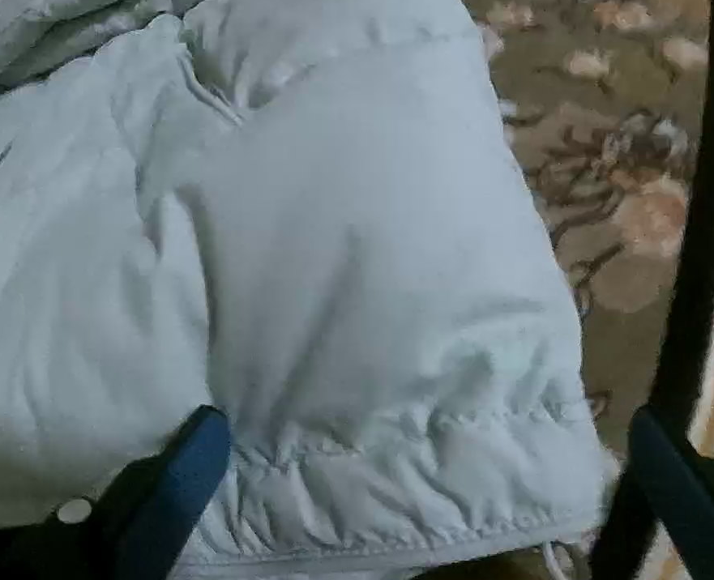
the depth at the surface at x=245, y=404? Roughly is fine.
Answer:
about 107 mm
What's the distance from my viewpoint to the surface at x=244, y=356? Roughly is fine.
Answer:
about 109 mm
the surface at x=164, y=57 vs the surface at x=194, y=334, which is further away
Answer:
the surface at x=164, y=57
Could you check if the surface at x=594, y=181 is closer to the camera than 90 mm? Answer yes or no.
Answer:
no
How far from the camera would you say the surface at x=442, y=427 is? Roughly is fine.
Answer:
about 93 mm
